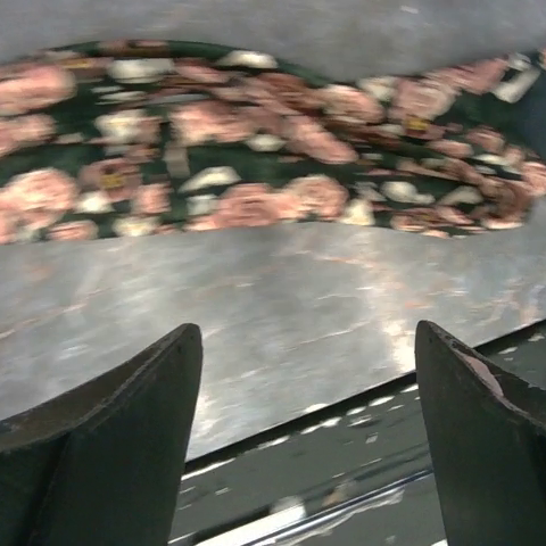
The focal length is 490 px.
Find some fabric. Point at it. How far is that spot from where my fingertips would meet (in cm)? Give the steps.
Where the fingertips would meet: at (305, 336), depth ≈ 14.9 cm
Fabric: at (129, 137), depth ≈ 24.0 cm
Forward = object depth - fingertip depth = 24.0 - 14.9 = 9.1 cm
Right of the fingertips ≈ -8.8 cm
Down from the fingertips ≈ -8.6 cm
Total distance = sqrt(forward^2 + right^2 + down^2) = sqrt(9.1^2 + (-8.8)^2 + (-8.6)^2) = 15.3 cm
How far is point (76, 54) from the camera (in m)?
0.22
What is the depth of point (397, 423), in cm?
30.4
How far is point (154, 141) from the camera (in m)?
0.24
